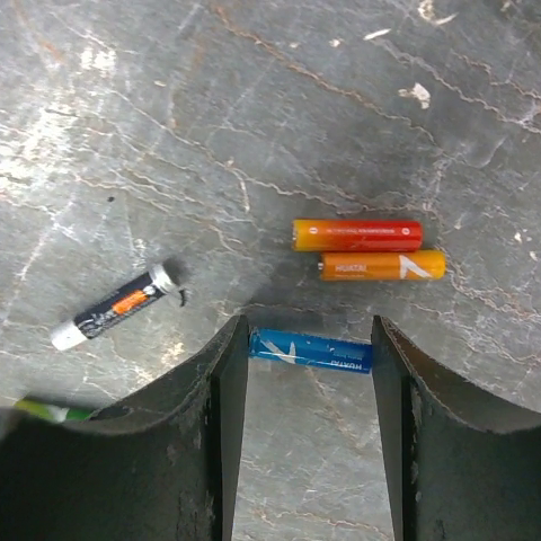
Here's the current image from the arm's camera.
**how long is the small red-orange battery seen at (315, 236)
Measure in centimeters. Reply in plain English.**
Best guess, 4.3 cm.

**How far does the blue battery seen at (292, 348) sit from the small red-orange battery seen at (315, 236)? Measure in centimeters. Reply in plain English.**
They're about 3.6 cm apart.

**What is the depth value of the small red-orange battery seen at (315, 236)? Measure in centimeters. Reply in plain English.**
Somewhere near 14.0 cm.

